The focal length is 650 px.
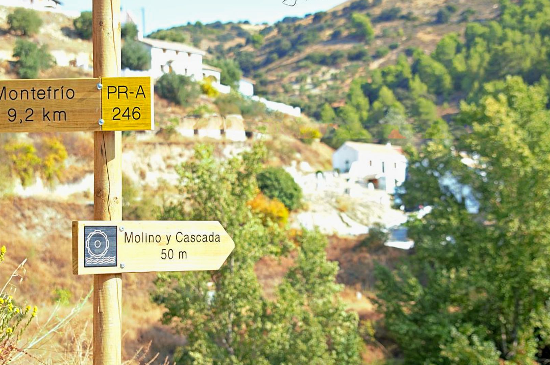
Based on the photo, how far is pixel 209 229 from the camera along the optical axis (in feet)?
9.44

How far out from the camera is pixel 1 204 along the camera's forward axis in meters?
20.9

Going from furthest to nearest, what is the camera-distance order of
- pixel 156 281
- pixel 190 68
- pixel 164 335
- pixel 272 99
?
1. pixel 272 99
2. pixel 190 68
3. pixel 164 335
4. pixel 156 281

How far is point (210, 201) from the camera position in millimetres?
12047

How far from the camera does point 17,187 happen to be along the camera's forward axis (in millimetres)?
22570

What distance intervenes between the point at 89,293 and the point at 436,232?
45.2 ft

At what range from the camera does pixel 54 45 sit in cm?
3456

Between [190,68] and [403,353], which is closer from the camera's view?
[403,353]

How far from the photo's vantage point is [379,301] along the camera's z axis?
17.7 metres

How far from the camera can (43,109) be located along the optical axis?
2.74m

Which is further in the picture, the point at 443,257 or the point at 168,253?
the point at 443,257

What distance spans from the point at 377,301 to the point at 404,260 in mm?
1393

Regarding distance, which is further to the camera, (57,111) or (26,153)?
(26,153)

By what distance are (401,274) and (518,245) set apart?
2.93 meters

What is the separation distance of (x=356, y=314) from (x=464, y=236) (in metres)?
4.46

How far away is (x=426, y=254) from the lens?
16142mm

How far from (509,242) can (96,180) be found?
13745 mm

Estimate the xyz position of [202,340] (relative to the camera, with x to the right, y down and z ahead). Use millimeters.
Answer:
(-1252, 2749, 11213)

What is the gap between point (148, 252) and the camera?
108 inches

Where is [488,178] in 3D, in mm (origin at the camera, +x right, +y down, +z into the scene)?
(5202, -103, 15963)

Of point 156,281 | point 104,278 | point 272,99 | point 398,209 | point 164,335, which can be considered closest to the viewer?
point 104,278

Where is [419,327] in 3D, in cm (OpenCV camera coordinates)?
(342, 341, 1538)

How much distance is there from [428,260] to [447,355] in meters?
3.21
